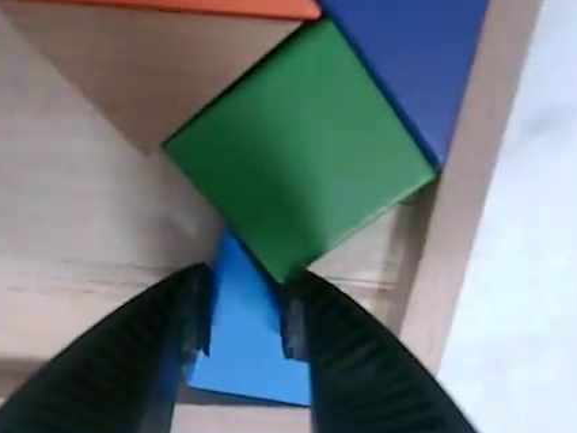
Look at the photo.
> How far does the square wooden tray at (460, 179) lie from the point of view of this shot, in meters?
0.122 meters.
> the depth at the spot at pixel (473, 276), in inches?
5.4 inches.
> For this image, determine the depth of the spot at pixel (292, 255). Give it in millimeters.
120 millimeters.
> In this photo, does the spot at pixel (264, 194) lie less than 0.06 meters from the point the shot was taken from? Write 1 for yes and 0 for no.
0
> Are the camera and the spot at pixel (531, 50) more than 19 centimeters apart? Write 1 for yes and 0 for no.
0
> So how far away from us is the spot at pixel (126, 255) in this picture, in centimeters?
12.3 centimeters.
